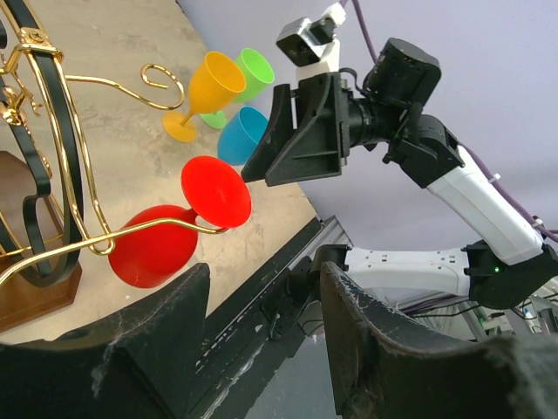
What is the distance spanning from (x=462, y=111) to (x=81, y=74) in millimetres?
716

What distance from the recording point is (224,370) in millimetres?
521

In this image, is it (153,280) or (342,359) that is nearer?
(342,359)

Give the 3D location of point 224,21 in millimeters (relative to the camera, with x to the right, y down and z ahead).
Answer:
(-153, -494, 870)

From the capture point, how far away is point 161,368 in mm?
87

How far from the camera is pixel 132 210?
53.2 centimetres

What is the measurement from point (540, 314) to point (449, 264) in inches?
10.11

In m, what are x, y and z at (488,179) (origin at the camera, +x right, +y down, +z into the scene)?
(0.266, -0.043, 0.435)

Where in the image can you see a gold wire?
[52, 253]

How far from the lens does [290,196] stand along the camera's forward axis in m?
0.849

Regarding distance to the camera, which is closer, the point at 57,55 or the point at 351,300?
the point at 351,300

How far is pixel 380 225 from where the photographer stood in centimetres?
88.0

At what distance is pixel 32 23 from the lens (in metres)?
0.216

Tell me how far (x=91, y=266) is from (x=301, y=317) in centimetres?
39.1

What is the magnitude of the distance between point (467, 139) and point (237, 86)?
0.477m

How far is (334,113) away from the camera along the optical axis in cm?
33.2

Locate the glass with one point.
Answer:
(157, 249)

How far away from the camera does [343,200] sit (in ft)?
2.953

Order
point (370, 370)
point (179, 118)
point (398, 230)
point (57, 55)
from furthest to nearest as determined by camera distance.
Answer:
point (398, 230)
point (179, 118)
point (57, 55)
point (370, 370)
